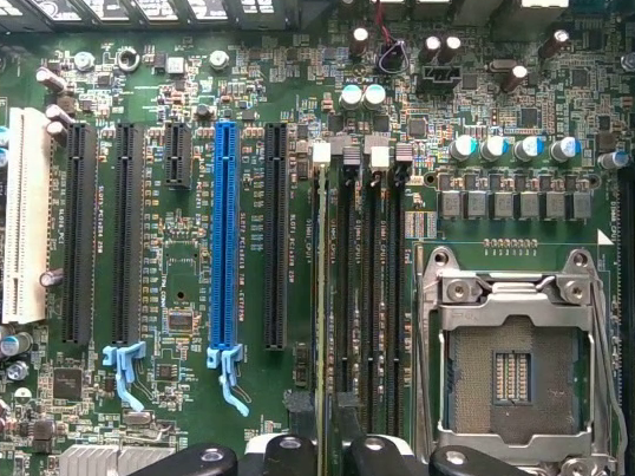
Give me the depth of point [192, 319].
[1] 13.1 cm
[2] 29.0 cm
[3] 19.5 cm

3

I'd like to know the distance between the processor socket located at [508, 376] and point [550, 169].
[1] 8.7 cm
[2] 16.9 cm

1

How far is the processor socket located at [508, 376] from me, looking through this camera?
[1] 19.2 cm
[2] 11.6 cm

1

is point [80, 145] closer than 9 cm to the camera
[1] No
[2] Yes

1

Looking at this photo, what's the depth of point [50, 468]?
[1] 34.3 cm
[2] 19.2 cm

2

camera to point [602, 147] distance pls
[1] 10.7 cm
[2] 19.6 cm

2

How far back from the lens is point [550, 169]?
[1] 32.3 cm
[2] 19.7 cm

2

